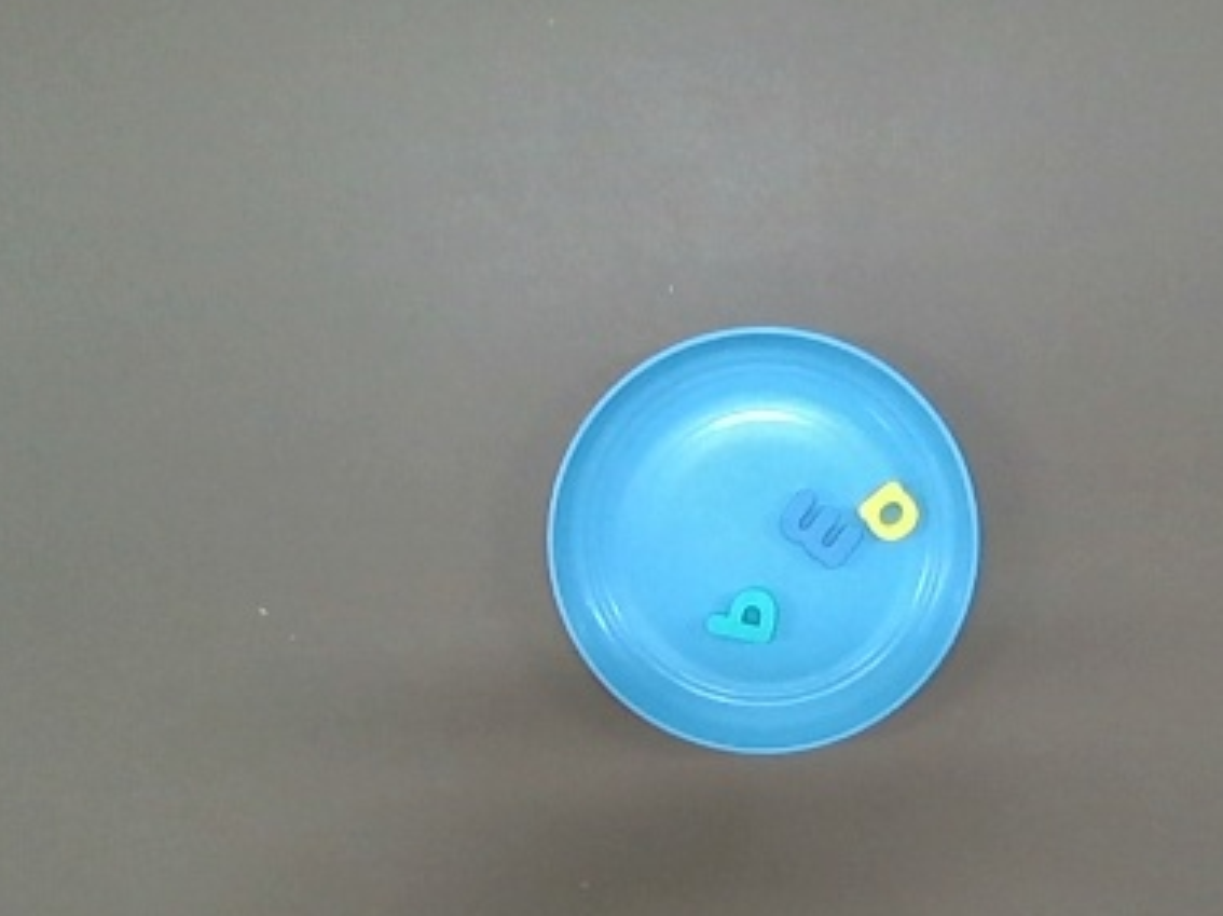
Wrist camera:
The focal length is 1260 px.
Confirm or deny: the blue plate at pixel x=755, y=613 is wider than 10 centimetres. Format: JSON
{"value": true}
